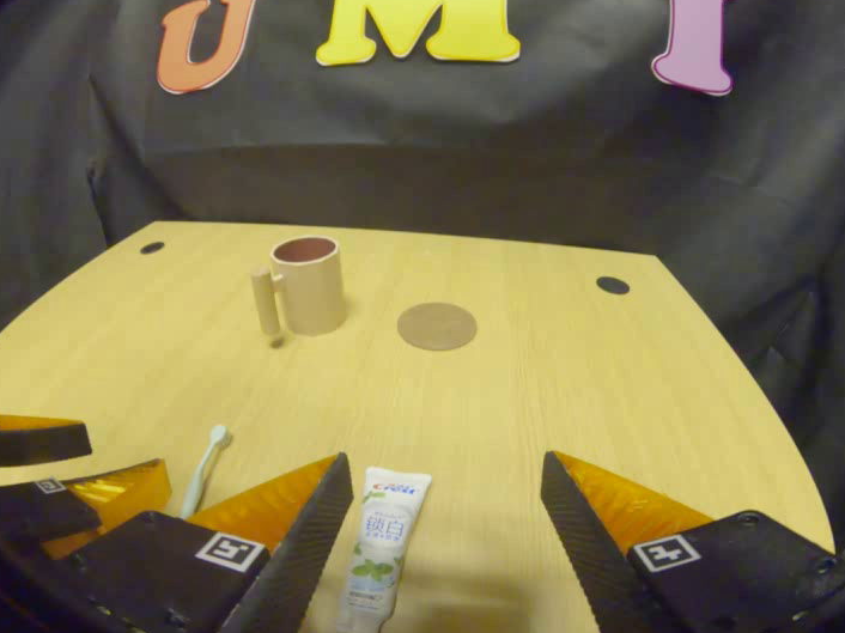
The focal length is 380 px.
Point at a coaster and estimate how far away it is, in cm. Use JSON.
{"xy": [437, 326], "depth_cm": 43.2}
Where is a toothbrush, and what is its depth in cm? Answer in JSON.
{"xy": [219, 439], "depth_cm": 25.4}
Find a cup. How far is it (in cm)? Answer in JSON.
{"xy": [304, 278], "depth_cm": 36.5}
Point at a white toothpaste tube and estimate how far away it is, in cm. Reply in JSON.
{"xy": [395, 490], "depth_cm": 24.2}
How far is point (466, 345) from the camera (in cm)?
40.7
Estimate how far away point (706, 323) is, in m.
0.463
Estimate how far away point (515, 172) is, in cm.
59.2
